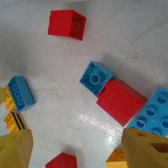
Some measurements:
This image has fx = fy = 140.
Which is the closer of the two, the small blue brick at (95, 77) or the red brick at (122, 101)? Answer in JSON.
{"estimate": "red brick"}

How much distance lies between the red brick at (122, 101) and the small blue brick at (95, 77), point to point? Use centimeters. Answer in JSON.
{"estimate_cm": 4.6}

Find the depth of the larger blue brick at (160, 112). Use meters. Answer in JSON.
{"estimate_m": 0.136}

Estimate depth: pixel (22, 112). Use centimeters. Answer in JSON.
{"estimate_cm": 28.6}

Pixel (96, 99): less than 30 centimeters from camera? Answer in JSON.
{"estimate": true}

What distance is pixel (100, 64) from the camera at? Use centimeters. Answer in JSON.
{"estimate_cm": 17.1}

